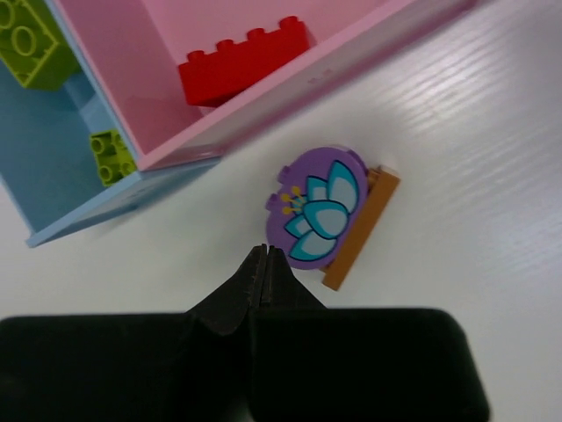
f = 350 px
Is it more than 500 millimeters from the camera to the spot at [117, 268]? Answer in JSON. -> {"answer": false}
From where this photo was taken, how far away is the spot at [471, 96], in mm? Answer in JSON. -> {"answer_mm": 162}
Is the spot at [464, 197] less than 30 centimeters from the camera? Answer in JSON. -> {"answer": true}
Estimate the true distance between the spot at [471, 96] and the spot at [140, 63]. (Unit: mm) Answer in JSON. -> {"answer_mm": 158}
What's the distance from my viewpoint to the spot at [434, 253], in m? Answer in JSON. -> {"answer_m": 0.182}
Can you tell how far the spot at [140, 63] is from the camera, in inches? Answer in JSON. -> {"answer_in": 6.4}
